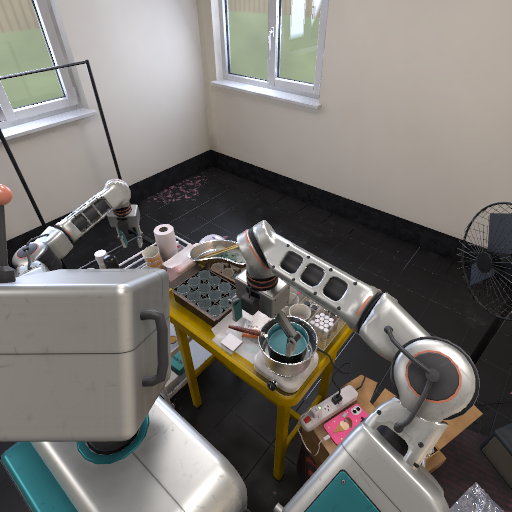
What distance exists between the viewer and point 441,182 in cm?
251.5

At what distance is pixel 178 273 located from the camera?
1.49 m

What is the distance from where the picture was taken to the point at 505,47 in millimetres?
1937

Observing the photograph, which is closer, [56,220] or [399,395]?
[399,395]

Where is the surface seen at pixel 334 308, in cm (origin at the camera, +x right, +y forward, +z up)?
(11.6, 51.9, -7.7)

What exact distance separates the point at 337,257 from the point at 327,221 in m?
0.50

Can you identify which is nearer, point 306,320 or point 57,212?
point 306,320

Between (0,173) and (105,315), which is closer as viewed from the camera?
(105,315)

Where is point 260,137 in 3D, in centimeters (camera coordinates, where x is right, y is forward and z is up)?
(4.3, 338.4, 113.8)

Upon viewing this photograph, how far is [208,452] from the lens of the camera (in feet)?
1.63

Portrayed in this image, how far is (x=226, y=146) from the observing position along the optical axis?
3.75 meters

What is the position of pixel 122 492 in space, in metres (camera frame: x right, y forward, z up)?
(-0.172, 0.454, -0.305)

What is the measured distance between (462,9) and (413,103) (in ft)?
1.78

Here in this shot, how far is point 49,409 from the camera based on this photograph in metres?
0.36

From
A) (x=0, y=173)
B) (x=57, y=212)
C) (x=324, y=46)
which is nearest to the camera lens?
(x=0, y=173)

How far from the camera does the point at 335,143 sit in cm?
290.1

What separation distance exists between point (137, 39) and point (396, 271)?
273.1 cm

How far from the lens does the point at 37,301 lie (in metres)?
0.35

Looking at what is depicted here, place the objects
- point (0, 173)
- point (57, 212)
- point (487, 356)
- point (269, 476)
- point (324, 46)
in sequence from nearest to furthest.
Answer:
point (269, 476)
point (487, 356)
point (0, 173)
point (324, 46)
point (57, 212)

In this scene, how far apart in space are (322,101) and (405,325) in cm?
269.0

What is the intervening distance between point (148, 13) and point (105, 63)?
1.806ft

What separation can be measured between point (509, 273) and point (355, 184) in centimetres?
196.2

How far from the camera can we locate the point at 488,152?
223.7cm
